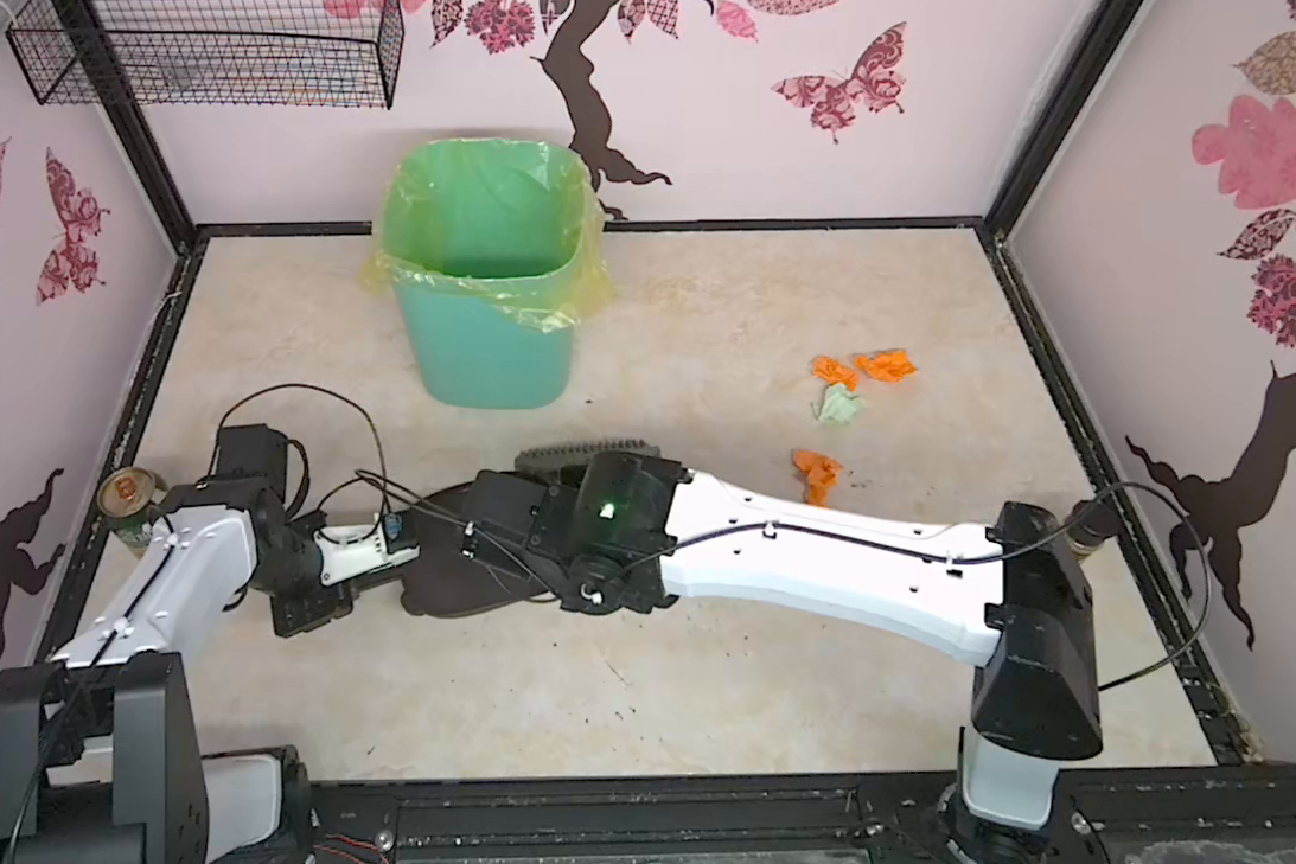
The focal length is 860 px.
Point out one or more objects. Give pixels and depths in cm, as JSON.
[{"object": "green scrap right side", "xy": [838, 404], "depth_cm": 103.2}, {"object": "black wire mesh basket", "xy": [140, 11], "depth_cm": 95.4}]
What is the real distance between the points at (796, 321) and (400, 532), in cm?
60.4
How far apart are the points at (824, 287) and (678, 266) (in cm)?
20.1
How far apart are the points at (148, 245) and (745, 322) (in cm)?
82.5
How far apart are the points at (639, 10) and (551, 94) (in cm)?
15.9
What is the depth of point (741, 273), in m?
1.189
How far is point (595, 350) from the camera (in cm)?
110.9
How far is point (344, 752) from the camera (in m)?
0.804
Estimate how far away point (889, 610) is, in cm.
46.3
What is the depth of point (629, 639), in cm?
87.7
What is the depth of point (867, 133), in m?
1.183
